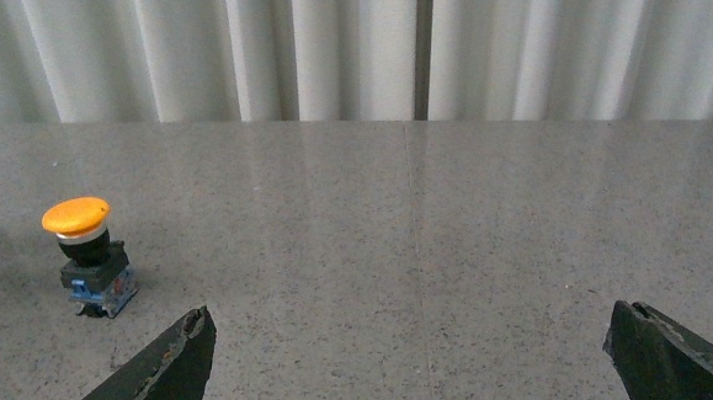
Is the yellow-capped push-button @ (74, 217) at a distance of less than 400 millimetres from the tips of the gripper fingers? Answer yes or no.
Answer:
yes
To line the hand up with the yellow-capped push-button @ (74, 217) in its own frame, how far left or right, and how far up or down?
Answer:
left by 183 millimetres, then down by 84 millimetres
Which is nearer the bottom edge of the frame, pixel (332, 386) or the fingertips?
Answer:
pixel (332, 386)
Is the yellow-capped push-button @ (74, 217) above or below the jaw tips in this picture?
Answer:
above
